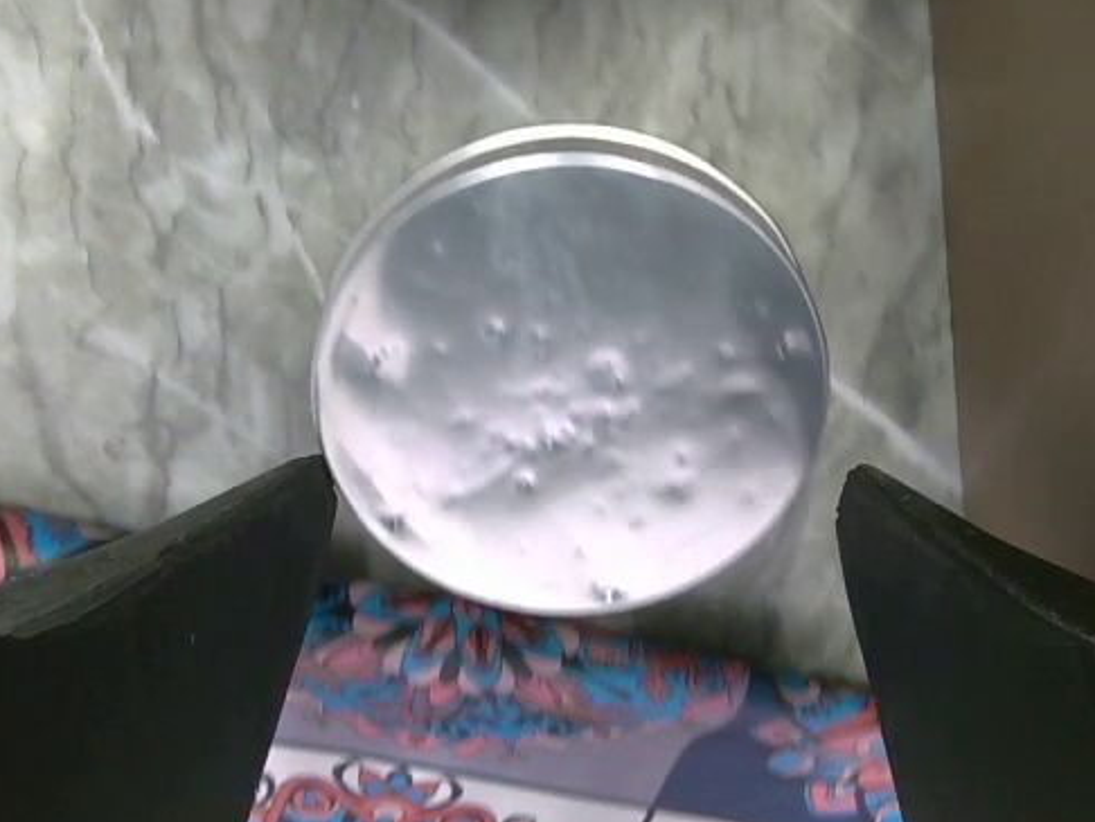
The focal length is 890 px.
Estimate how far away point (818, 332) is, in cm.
14.7
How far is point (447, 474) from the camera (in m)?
0.149
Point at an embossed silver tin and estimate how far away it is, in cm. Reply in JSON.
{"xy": [571, 368], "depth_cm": 14.2}
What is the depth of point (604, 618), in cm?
17.8
